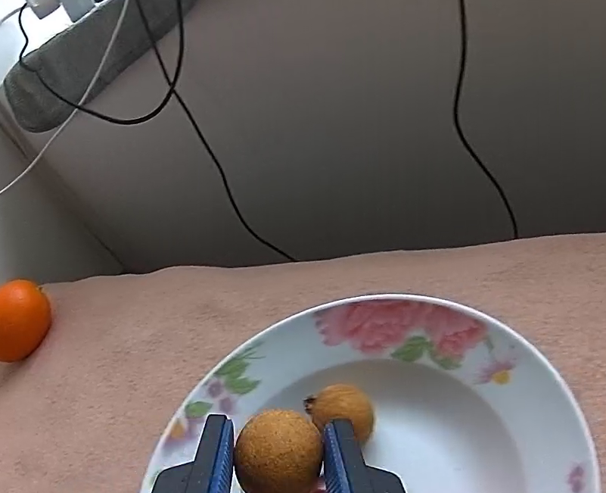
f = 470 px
Find any oranges. Give the pixel, then the depth in centimeters. Answer in JSON.
Answer:
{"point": [14, 320], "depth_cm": 33.1}
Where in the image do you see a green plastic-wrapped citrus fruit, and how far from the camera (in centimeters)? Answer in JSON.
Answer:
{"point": null, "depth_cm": null}
Does this frame include the brown fruit? Answer in JSON.
Answer:
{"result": true}
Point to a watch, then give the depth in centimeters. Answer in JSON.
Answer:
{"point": null, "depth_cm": null}
